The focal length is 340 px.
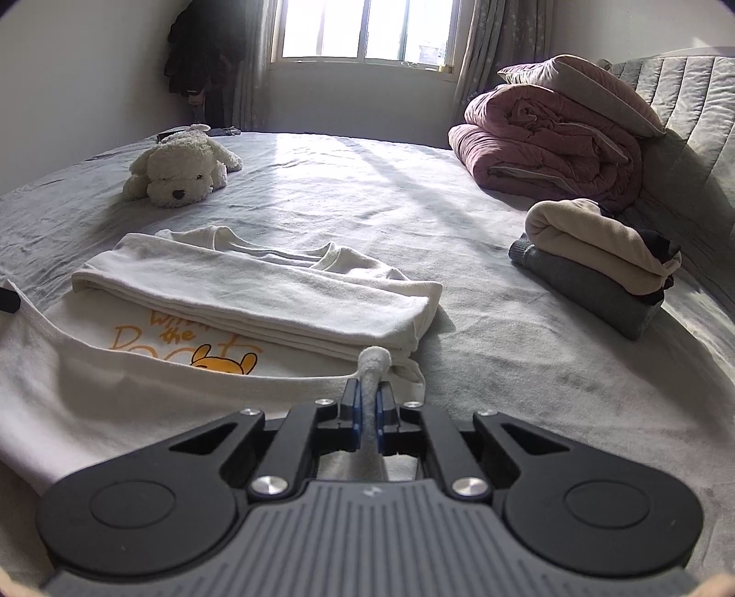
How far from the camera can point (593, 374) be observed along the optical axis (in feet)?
0.78

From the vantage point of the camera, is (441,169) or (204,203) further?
(441,169)

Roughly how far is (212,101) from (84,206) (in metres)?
2.17

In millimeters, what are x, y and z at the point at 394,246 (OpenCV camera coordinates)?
(29, -68, 396)

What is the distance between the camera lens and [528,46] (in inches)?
63.37

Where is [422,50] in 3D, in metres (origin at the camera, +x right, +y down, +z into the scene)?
(0.385, -1.860, 1.972)

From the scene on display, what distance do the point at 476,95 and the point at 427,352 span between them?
7.036 feet

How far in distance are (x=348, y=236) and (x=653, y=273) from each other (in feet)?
1.15

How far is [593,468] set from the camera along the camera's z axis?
53mm

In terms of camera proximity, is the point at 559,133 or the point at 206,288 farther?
the point at 559,133

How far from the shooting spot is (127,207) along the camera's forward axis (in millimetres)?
454

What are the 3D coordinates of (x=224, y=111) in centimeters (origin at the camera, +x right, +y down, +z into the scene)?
(-110.4, -146.5, 212.9)

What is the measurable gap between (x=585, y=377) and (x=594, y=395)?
19mm

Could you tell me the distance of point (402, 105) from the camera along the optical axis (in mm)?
2076

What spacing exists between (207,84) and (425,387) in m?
2.57

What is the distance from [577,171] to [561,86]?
0.760 feet

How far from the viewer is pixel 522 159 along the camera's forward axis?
28.61 inches

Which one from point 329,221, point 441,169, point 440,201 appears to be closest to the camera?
point 329,221

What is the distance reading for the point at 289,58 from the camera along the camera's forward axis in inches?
79.87

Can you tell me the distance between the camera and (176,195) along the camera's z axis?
46.1 centimetres

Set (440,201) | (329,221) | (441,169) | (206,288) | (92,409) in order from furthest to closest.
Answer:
(441,169), (440,201), (329,221), (206,288), (92,409)

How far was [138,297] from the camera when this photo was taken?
23.6cm

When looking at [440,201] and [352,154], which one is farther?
[352,154]
